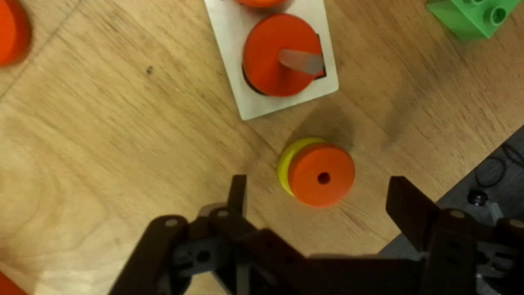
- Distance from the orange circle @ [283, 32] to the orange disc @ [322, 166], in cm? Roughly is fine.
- It's about 7 centimetres.
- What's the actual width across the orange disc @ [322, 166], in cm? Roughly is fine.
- That'd be about 4 centimetres.
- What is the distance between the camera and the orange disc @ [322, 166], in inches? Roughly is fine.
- Looks like 6 inches.
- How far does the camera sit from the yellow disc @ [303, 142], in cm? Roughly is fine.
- 17 centimetres from the camera.
